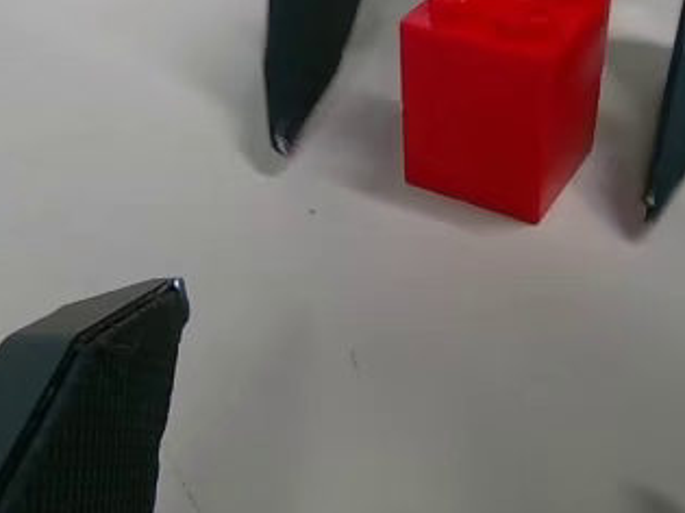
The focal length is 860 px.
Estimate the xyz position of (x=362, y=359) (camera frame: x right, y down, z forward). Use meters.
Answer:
(0.004, 0.018, 0.147)

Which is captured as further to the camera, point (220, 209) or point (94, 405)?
point (220, 209)

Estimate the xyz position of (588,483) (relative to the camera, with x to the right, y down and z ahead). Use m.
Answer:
(0.036, 0.034, 0.123)

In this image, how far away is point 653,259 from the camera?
15.9cm

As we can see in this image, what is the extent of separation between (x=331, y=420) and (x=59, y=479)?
72mm

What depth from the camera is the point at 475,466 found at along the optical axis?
0.420 ft

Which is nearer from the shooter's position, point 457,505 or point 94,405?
point 94,405

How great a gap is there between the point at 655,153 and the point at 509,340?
0.048m

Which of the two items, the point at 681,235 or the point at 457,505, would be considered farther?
the point at 681,235

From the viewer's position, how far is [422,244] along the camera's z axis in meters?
0.168

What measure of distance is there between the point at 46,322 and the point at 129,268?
7.8 cm

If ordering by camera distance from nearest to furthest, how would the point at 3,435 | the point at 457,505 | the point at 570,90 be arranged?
1. the point at 3,435
2. the point at 457,505
3. the point at 570,90

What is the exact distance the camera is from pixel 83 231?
176mm

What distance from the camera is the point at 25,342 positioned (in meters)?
0.080

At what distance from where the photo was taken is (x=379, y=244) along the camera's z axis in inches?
6.66

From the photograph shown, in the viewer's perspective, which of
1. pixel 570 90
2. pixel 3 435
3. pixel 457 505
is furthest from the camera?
pixel 570 90

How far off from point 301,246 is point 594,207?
0.060 meters

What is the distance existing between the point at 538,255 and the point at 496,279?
0.035ft

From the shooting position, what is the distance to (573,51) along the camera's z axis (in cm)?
15.1

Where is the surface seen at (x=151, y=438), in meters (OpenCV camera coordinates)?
(-0.020, 0.019, 0.093)

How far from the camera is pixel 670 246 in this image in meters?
0.161

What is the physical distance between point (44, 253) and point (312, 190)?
55 mm

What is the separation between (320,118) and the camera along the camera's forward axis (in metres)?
0.202
